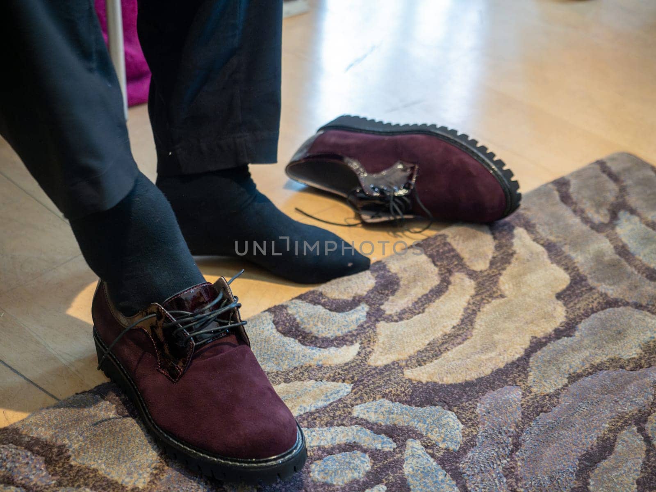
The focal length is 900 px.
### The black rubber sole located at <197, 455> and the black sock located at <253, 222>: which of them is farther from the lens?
black sock

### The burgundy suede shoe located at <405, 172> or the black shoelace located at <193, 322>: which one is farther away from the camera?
burgundy suede shoe

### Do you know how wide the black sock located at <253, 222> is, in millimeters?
73

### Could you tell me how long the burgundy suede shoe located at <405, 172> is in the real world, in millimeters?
300

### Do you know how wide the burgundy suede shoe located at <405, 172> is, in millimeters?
124

